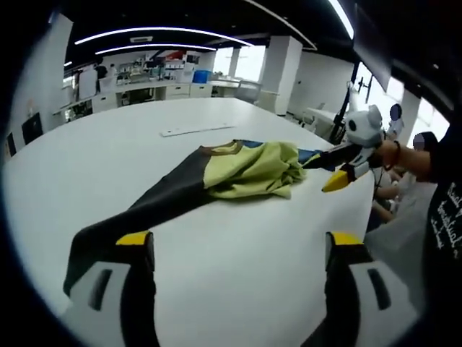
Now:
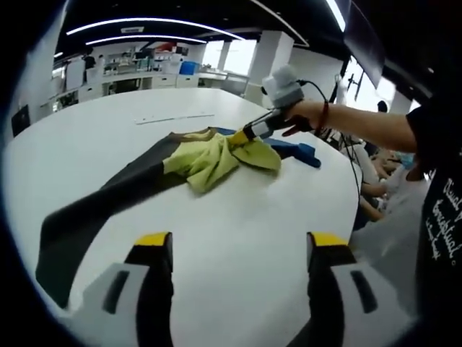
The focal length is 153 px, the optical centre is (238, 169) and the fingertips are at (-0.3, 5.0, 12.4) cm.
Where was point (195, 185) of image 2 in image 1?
[229, 197]
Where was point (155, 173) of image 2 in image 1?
[194, 187]
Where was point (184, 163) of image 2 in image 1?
[220, 176]
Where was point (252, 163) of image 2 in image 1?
[278, 175]
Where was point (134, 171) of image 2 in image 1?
[171, 185]
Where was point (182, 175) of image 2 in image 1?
[218, 188]
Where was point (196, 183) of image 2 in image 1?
[230, 195]
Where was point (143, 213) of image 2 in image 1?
[181, 228]
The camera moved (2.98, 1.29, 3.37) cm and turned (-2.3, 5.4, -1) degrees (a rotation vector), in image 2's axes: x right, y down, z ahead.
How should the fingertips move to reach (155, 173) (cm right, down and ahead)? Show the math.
Match in image 1: (194, 187)
Lens distortion: too large to triangulate
Estimated depth ≈ 20.6 cm
Right of the camera ≈ -12.5 cm
Down from the camera ≈ 0.5 cm
From the fingertips = (right, down, depth) - fingertips = (-12.5, 0.5, 20.6) - (-0.3, 5.0, 12.4) = (-12.2, -4.5, 8.2) cm
Between the fingers? no
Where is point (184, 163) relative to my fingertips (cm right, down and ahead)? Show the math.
Match in image 1: (220, 176)
Lens distortion: too large to triangulate
Estimated depth ≈ 24.4 cm
Right of the camera ≈ -9.0 cm
Down from the camera ≈ -1.1 cm
From the fingertips = (right, down, depth) - fingertips = (-9.0, -1.1, 24.4) - (-0.3, 5.0, 12.4) = (-8.7, -6.1, 12.0) cm
Between the fingers? no
